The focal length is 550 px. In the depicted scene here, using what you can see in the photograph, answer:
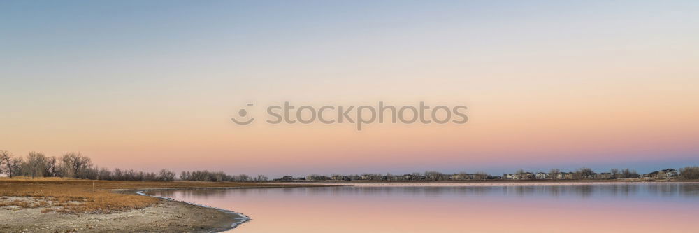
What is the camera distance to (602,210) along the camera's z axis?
46.8m

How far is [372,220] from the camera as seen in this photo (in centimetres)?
3688

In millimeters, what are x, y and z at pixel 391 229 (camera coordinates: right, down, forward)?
(2389, 6463, 31312)

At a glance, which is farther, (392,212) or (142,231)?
(392,212)

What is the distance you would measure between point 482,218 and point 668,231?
38.4ft

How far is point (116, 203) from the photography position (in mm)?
38125

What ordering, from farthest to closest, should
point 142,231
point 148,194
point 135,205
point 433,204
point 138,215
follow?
1. point 148,194
2. point 433,204
3. point 135,205
4. point 138,215
5. point 142,231

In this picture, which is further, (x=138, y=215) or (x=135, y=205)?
(x=135, y=205)

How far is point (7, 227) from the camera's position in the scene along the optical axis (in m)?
22.2

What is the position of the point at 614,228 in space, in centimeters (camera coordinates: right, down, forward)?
(1580, 668, 3256)

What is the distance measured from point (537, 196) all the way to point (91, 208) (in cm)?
6063

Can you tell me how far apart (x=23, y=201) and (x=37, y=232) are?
1591cm

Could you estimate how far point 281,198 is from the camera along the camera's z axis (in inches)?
2884

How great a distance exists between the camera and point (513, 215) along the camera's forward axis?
4228 cm

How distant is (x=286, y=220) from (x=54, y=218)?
1480 centimetres

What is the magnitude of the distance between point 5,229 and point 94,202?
1636 cm

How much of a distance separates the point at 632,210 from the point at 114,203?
4170 cm

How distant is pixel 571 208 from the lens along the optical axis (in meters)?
49.7

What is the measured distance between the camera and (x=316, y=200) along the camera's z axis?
218 ft

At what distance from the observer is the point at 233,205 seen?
179 feet

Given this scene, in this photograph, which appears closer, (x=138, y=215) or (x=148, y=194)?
(x=138, y=215)

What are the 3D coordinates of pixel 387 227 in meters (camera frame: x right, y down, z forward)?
(2.27, 6.58, 32.50)

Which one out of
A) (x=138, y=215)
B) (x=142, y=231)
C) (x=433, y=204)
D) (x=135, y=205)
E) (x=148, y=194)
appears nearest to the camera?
(x=142, y=231)
